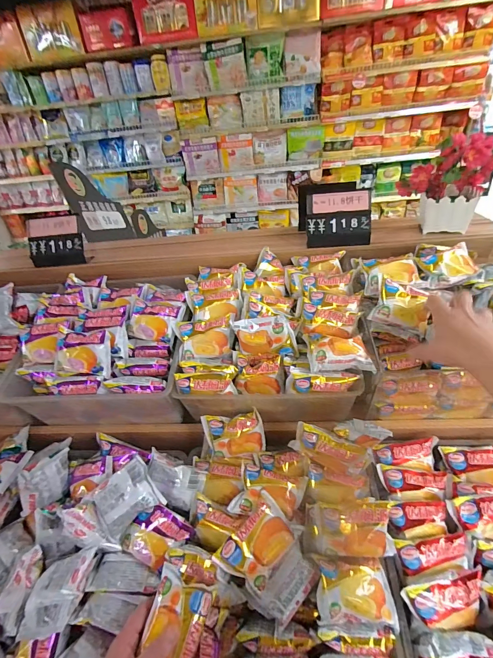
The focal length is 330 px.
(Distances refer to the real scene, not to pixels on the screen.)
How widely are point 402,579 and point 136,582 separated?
347 millimetres

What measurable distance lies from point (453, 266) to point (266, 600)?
55.5 centimetres

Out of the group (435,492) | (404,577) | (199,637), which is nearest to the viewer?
(199,637)

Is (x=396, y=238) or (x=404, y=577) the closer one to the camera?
(x=404, y=577)

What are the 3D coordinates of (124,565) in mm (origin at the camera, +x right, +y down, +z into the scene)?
(-166, 322, 446)

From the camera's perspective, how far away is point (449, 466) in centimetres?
50.8

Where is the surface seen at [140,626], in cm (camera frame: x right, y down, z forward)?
(-12.2, 34.1, 37.5)

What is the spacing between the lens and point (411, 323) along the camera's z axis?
50.5 centimetres

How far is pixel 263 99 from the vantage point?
7.977 ft

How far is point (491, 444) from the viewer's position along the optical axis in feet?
1.647

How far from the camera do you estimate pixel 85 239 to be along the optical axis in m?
0.846

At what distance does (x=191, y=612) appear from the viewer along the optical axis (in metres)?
0.372

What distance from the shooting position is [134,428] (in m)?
0.584

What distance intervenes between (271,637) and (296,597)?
0.177 ft

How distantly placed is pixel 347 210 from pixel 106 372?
1.708 ft

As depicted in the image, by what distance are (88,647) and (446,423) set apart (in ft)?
1.901

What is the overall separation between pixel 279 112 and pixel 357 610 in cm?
286.9

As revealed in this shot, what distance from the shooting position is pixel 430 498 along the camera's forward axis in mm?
477

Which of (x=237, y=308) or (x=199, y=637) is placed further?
(x=237, y=308)

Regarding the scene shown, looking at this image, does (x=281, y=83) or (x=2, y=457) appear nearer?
(x=2, y=457)

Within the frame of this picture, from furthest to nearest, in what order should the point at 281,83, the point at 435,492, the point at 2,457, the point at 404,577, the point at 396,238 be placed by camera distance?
the point at 281,83
the point at 396,238
the point at 2,457
the point at 435,492
the point at 404,577

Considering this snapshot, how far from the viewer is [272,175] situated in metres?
2.685

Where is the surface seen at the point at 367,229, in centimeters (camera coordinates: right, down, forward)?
(22.9, -18.8, 62.0)
